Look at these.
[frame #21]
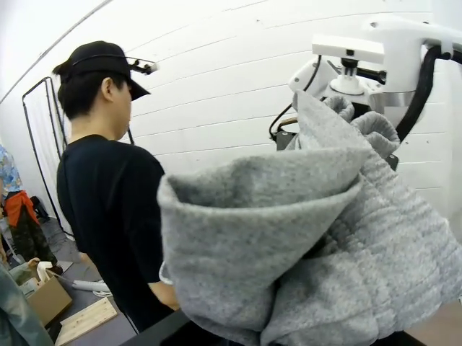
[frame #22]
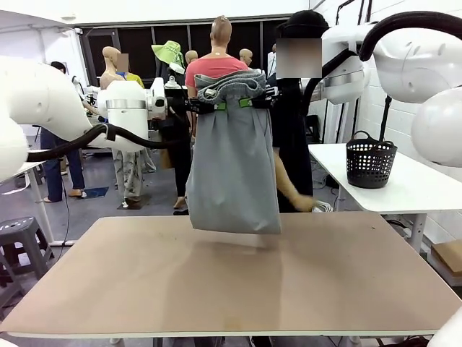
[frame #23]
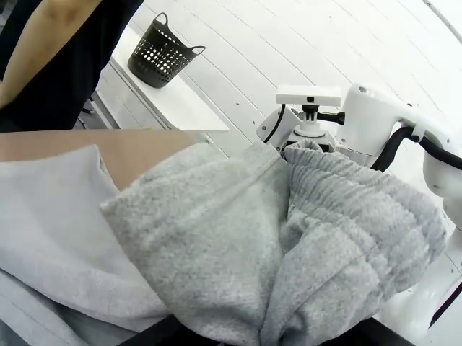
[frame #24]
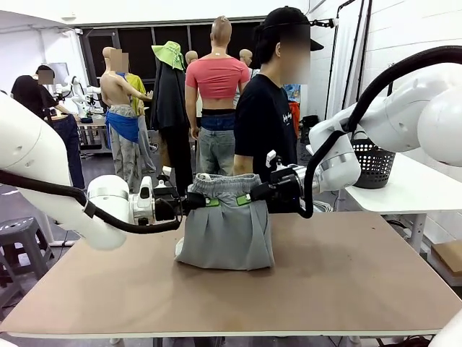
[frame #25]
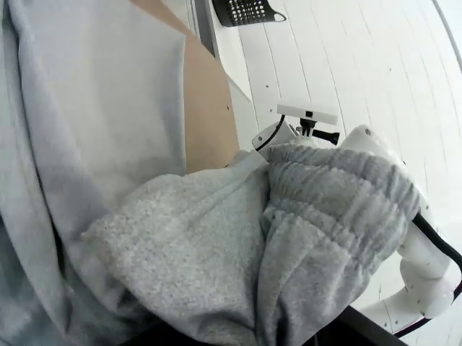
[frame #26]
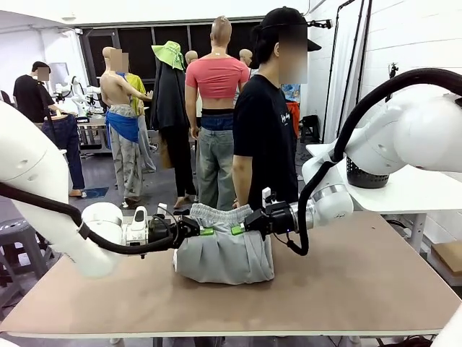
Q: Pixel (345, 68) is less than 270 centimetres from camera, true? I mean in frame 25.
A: Yes
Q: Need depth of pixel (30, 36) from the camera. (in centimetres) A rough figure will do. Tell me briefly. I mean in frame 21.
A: Maybe 232 centimetres.
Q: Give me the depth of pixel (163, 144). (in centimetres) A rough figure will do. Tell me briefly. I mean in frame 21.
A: Its depth is about 208 centimetres.
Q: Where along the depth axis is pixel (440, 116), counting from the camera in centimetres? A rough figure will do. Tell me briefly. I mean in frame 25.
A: 145 centimetres.
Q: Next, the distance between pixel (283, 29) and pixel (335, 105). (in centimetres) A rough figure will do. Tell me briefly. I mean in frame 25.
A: I'd say 64 centimetres.
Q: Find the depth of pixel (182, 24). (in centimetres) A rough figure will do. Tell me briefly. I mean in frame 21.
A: That's 168 centimetres.
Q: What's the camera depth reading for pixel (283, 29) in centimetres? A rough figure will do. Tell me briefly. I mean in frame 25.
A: Somewhere near 158 centimetres.
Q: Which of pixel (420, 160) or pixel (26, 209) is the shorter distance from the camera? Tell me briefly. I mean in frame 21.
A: Pixel (420, 160) is nearer.
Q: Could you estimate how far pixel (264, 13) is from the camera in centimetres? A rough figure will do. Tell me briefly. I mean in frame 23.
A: It's about 157 centimetres away.
